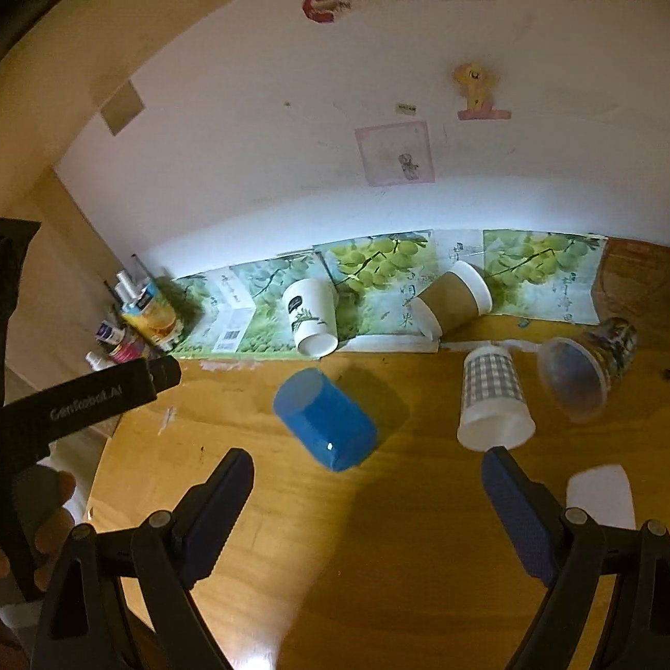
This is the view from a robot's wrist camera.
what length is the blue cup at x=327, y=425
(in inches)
I'd put the blue cup at x=327, y=425 at 4.5 inches.
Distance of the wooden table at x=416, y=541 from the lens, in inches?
10.2 inches.
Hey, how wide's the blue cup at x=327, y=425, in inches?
About 2.7 inches.
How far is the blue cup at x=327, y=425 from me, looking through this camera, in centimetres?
About 29.6 centimetres from the camera.
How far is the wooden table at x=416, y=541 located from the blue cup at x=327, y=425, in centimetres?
Approximately 14.0 centimetres.
